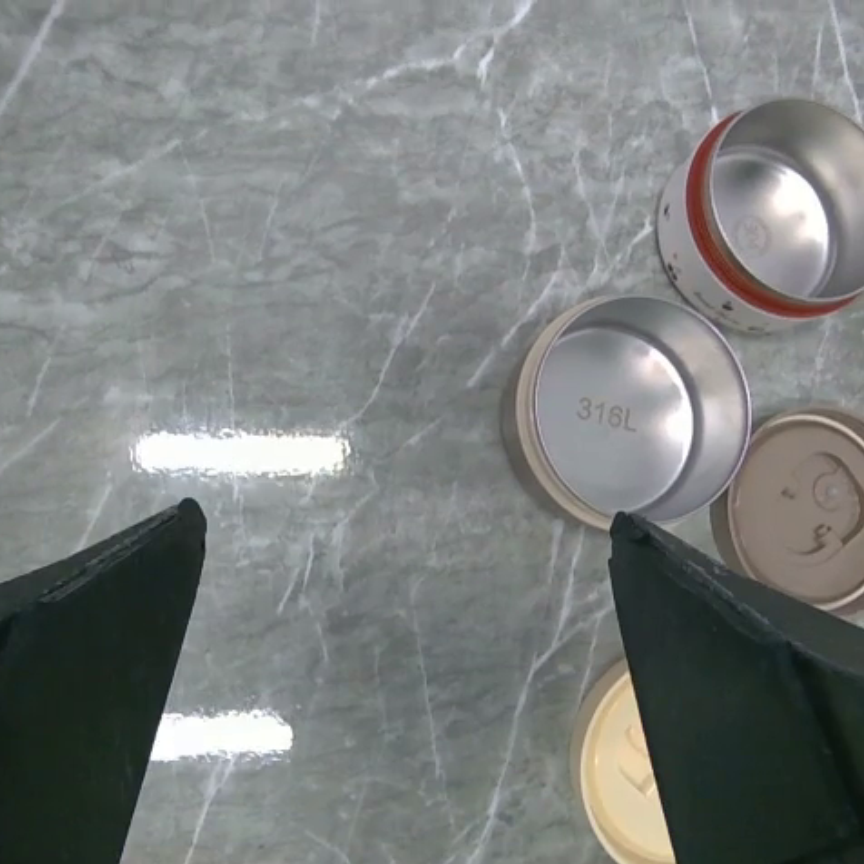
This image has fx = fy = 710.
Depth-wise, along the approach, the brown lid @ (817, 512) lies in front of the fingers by 5.6 inches.
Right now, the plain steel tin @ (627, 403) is 10.2 inches from the gripper tips.
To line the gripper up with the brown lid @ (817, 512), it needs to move 8.6 inches right.
